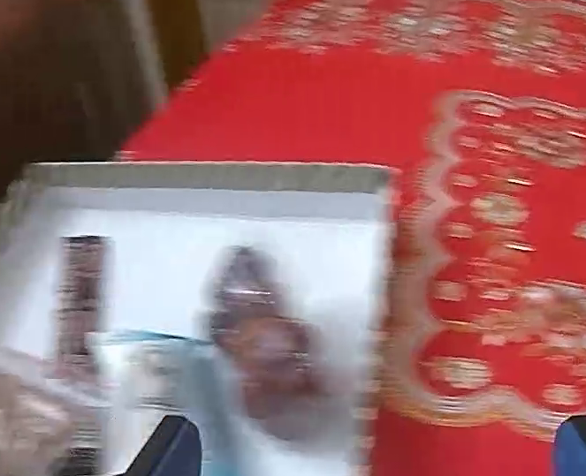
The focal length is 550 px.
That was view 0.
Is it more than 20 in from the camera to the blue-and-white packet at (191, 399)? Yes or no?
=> no
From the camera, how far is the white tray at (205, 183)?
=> 11.8 in
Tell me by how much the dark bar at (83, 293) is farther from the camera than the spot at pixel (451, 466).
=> 3.1 in
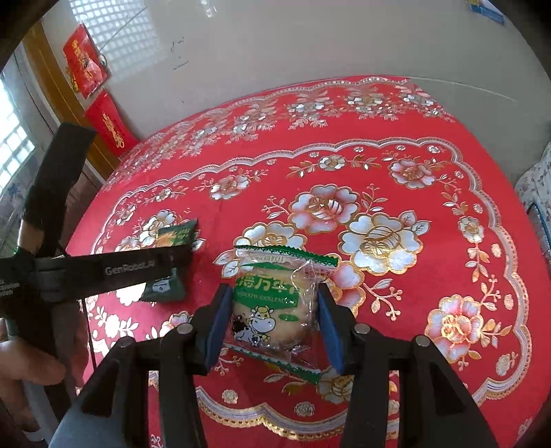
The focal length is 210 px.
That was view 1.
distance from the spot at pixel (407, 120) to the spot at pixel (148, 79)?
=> 25.1 in
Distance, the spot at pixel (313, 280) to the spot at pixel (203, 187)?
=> 7.8 in
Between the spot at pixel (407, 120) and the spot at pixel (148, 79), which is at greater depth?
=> the spot at pixel (148, 79)
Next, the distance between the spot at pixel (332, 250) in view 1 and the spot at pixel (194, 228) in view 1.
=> 5.6 in
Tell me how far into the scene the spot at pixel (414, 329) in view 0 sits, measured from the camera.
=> 9.7 in
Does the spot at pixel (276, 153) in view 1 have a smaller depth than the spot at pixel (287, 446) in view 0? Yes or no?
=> no
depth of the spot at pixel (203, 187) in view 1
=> 10.1 in
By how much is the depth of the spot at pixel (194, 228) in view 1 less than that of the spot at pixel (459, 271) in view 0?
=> 2.1 in
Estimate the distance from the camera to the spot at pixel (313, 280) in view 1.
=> 4.5 in
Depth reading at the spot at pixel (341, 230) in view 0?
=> 11.5 in
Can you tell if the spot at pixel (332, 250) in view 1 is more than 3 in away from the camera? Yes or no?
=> yes
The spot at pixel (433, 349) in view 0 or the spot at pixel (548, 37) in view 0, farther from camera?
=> the spot at pixel (548, 37) in view 0
